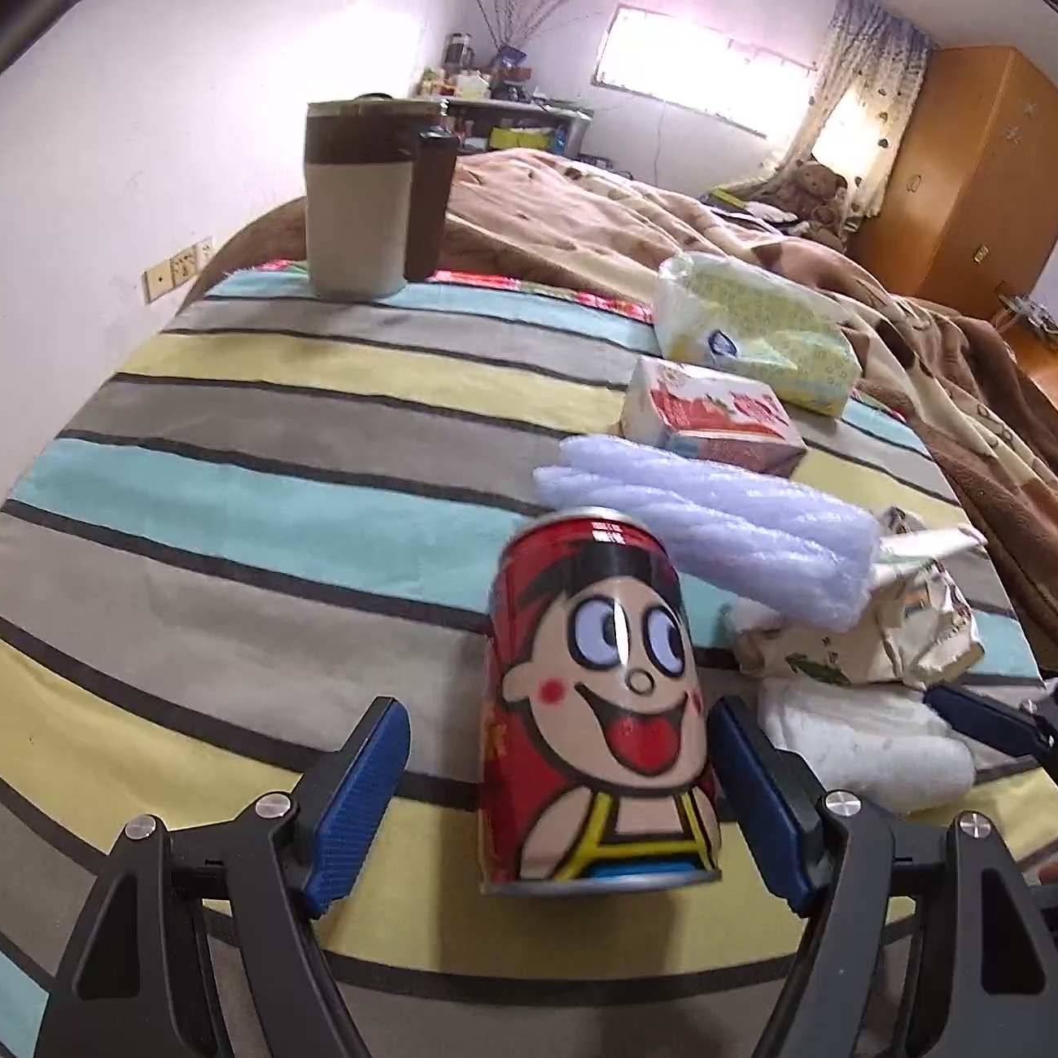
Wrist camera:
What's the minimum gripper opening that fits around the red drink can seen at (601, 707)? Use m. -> approximately 0.045 m
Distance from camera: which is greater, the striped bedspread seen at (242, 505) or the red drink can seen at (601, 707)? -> the striped bedspread
